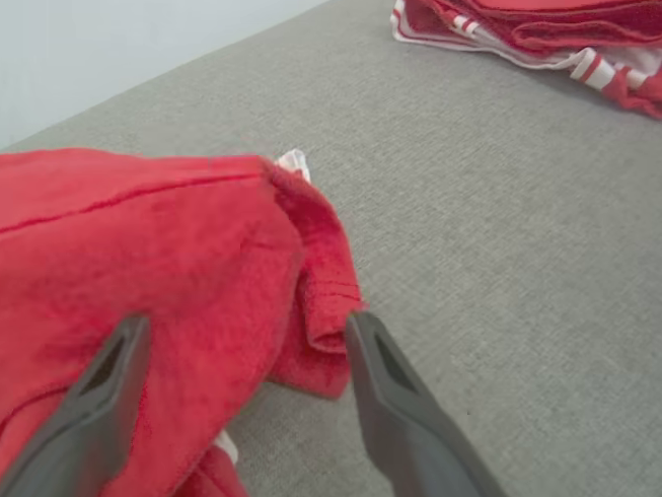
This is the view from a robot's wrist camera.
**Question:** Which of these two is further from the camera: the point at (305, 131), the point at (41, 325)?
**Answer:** point at (305, 131)

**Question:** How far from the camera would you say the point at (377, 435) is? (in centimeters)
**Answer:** 8.6

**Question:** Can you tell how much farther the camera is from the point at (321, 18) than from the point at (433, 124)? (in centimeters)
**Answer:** 14.6

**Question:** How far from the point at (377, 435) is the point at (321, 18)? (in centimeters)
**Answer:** 40.3

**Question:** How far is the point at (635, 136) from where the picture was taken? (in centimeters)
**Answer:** 27.4

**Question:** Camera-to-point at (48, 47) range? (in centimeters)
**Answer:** 45.8

